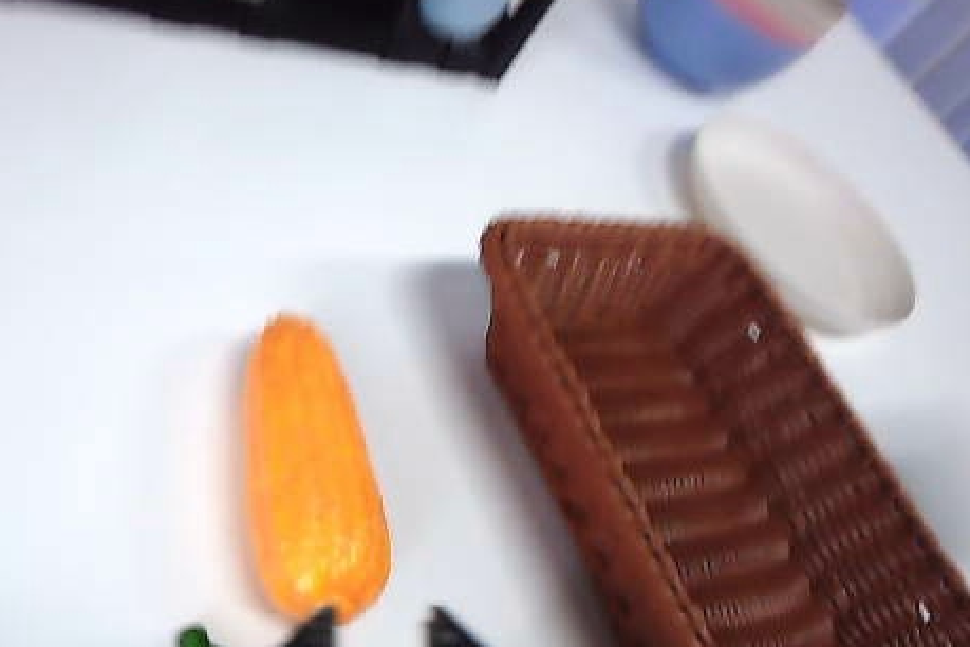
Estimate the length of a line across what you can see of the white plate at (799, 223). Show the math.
Physical span ≈ 19.5 cm
Edge pixels: (698, 129), (894, 322)
Span in pixels = √((894 − 698)² + (322 − 129)²) = 275 px
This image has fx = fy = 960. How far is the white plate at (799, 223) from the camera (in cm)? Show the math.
Depth = focal length × physical span ÷ span in pixels = 960 × 19.5 ÷ 275 = 68.1 cm
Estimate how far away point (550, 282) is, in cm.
46.9
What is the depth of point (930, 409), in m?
0.664
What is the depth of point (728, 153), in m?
0.729
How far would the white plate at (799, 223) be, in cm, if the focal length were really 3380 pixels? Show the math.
Depth = focal length × physical span ÷ span in pixels = 3380 × 19.5 ÷ 275 = 239.7 cm
